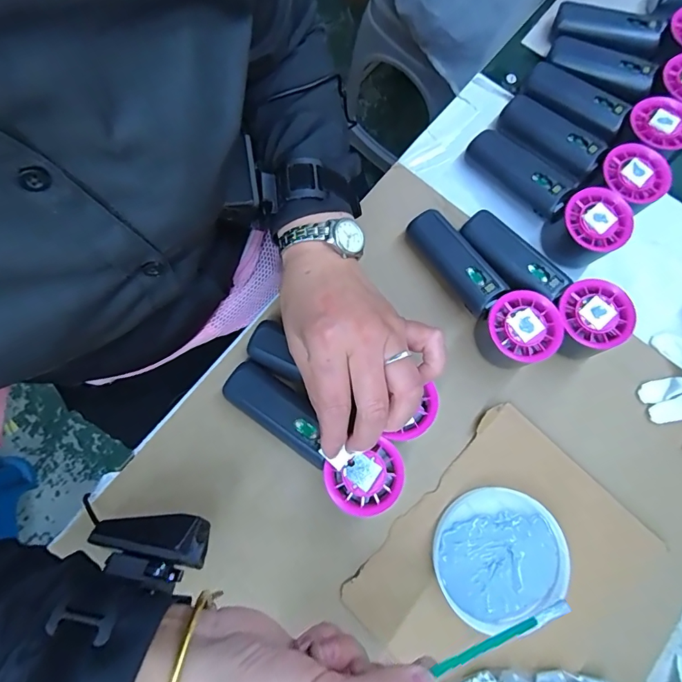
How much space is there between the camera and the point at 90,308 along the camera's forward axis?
0.777 ft

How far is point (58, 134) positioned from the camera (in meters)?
0.177

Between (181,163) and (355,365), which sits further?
(355,365)

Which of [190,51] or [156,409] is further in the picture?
[156,409]

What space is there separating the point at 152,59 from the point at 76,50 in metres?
0.037

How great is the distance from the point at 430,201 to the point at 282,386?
0.222m

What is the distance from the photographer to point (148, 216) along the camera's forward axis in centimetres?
22.8

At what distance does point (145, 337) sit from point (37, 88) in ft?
0.712

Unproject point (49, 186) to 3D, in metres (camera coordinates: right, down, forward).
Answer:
(-0.124, -0.067, 0.186)

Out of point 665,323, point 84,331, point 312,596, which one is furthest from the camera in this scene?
point 665,323

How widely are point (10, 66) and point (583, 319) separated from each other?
0.371 meters

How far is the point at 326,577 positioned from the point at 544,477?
196mm

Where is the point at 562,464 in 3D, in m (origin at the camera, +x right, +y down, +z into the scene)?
(0.187, 0.102, 0.372)

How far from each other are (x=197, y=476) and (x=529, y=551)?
274mm

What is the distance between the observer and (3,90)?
15.0 centimetres

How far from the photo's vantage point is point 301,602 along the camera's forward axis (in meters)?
0.351

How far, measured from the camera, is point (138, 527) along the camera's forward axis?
0.948ft

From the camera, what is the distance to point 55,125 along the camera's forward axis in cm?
17.3

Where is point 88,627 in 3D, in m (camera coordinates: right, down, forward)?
(-0.126, 0.142, 0.232)

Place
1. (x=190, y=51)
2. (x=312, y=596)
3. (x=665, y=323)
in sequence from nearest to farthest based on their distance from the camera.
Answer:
(x=190, y=51) < (x=312, y=596) < (x=665, y=323)

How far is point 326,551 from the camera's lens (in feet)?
1.192

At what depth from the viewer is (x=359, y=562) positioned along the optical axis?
14.11 inches

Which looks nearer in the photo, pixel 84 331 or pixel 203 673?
pixel 203 673
